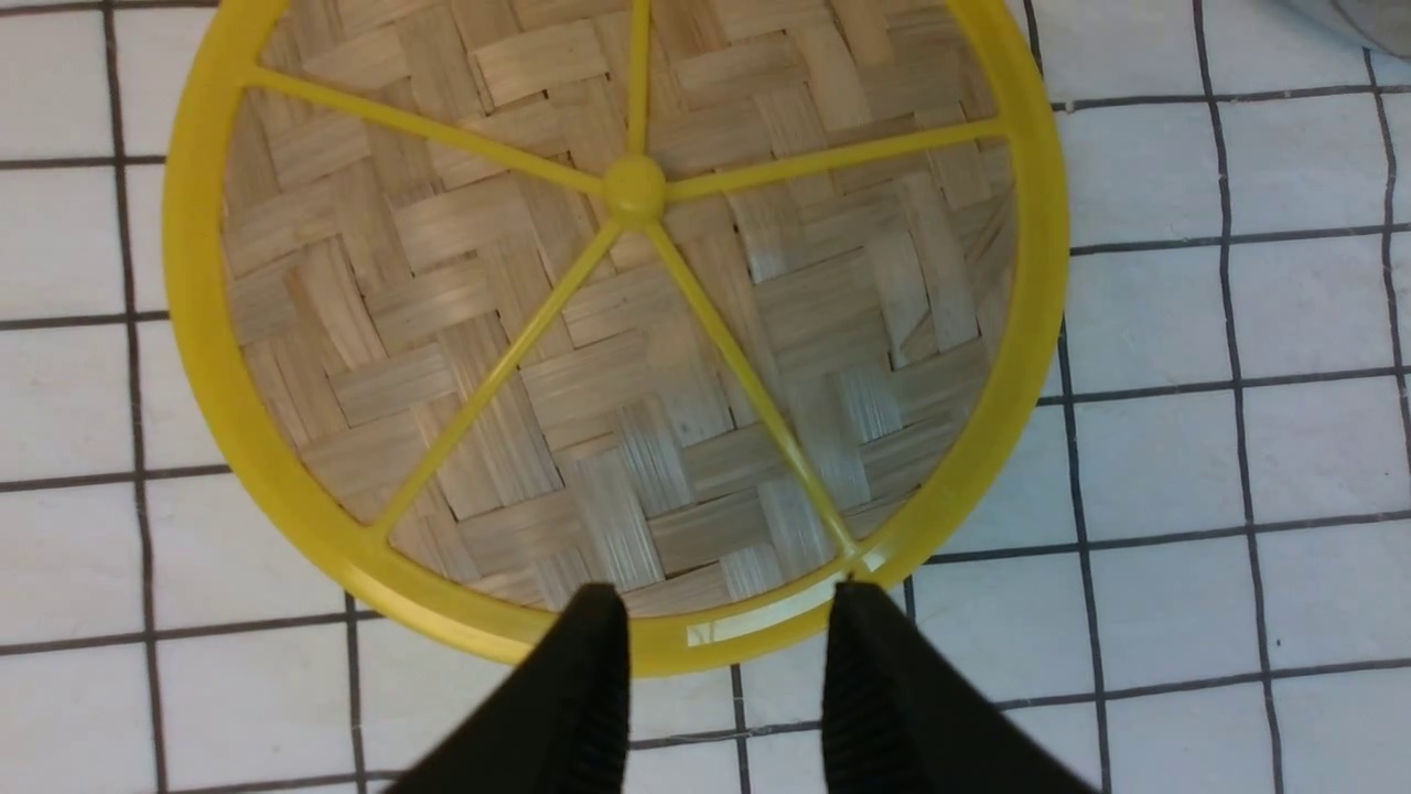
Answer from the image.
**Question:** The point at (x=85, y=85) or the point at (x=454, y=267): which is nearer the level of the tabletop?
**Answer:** The point at (x=85, y=85)

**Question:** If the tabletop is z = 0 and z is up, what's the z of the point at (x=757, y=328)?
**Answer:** 1.2 inches

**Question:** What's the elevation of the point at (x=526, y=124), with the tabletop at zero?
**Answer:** 1.2 inches

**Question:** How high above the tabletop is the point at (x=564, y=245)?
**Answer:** 1.3 inches

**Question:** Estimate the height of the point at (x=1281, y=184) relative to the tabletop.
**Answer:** 0.0 inches

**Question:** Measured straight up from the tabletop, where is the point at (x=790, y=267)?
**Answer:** 1.2 inches

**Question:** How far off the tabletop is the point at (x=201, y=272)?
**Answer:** 0.6 inches

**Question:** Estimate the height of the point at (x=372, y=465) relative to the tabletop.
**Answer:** 0.8 inches

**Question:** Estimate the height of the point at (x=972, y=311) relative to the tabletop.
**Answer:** 0.8 inches

